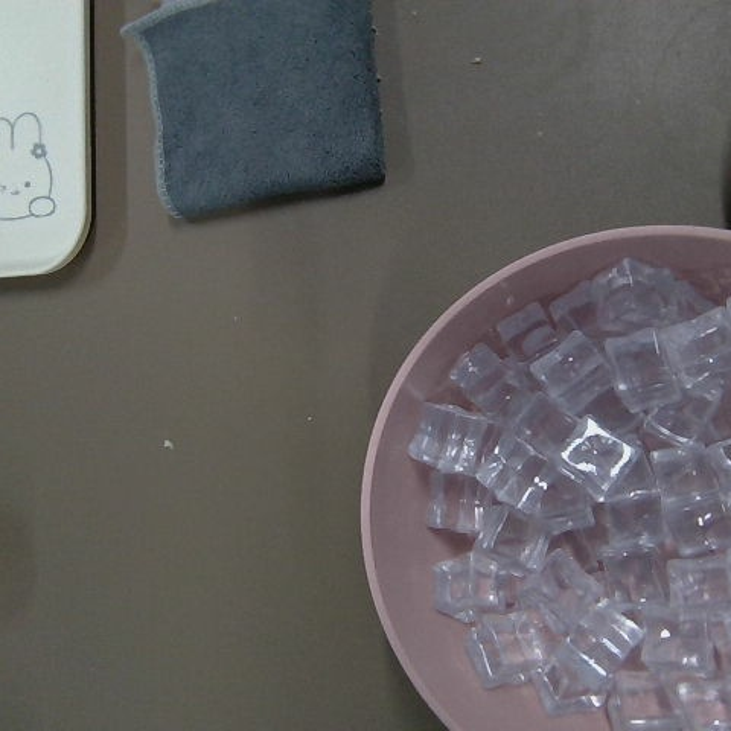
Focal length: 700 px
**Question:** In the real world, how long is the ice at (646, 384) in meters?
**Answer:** approximately 0.029 m

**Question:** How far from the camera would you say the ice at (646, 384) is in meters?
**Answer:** approximately 0.262 m

